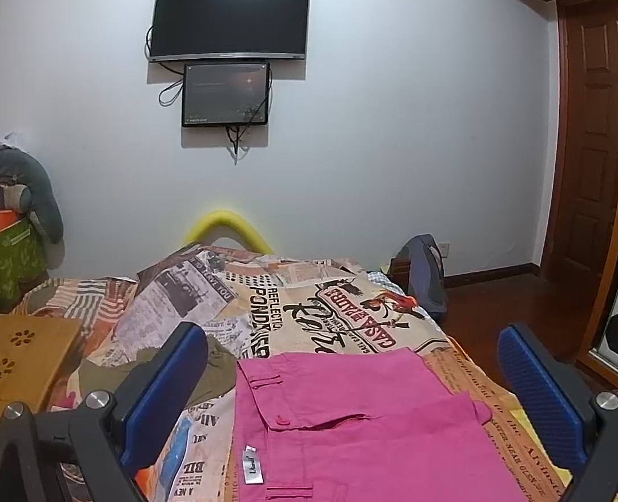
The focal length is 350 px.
<question>which is deeper the bed near (489, 401) or point (237, 71)</question>
<answer>point (237, 71)</answer>
<question>What's the length of the vector from point (332, 13) to point (93, 40) (m)?</question>
<answer>1.23</answer>
<question>Pick the farther one: point (556, 109) or point (288, 388).</question>
<answer>point (556, 109)</answer>
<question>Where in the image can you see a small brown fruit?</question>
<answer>No small brown fruit in this image</answer>
